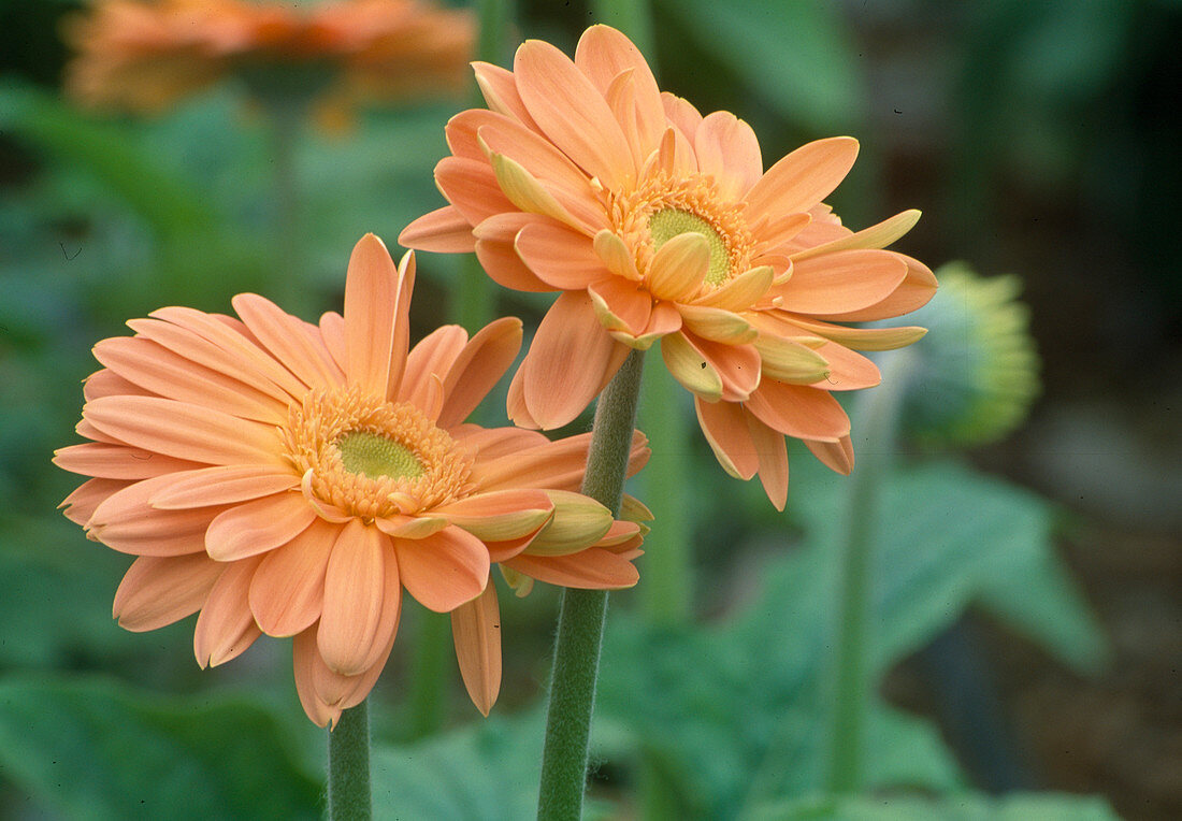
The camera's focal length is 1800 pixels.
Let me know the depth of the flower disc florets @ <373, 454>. 28.9 centimeters
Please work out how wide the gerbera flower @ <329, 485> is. 8.9 centimeters
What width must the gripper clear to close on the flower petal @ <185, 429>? 0.8 centimeters
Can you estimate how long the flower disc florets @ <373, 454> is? 3.1 centimeters
